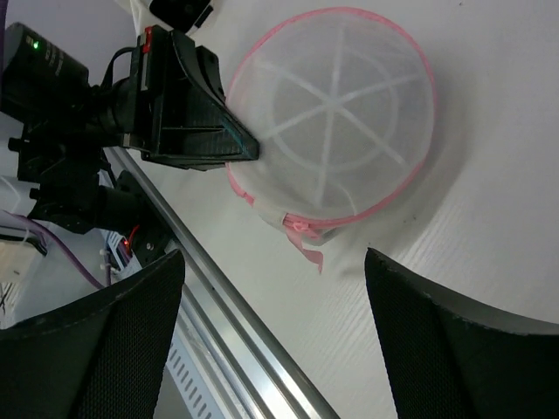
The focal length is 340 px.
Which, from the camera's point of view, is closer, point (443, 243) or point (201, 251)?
point (443, 243)

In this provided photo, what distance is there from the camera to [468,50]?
0.907ft

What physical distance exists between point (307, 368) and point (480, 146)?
0.233 metres

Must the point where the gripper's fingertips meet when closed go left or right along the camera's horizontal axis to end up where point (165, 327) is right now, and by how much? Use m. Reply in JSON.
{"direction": "left", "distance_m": 0.039}

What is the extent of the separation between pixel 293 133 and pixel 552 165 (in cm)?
17.4

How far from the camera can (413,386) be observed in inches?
3.90

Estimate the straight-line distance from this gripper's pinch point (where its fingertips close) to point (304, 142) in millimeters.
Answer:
107

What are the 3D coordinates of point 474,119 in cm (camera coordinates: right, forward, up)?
(15.2, 26.2, 7.1)

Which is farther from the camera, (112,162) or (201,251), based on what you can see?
(112,162)

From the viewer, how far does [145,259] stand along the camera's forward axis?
478 millimetres

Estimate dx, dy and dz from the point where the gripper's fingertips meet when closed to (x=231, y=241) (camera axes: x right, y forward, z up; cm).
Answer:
(-5.3, 24.9, -1.5)

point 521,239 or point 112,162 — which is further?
point 112,162

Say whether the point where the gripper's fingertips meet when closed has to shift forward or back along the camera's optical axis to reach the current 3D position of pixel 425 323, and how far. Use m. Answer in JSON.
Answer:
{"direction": "back", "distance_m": 0.058}

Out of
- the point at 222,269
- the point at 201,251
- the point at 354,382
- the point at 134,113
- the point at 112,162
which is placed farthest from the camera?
the point at 112,162

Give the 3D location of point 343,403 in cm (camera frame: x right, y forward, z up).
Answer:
(5.3, 27.5, -15.7)

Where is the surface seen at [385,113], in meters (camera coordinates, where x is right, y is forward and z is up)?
(0.074, 0.232, 0.066)

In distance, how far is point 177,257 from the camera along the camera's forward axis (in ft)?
0.466

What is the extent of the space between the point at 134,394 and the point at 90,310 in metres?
0.032

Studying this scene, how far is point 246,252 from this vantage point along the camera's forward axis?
378 millimetres

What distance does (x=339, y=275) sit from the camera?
303mm

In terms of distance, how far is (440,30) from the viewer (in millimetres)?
296

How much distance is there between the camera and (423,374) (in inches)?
3.65

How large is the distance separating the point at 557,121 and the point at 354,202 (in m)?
0.148

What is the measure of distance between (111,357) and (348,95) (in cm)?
20.5

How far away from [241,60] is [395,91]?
0.960 ft

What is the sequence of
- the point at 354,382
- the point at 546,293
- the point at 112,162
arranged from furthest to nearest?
the point at 112,162
the point at 354,382
the point at 546,293

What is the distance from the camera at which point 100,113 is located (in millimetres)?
289
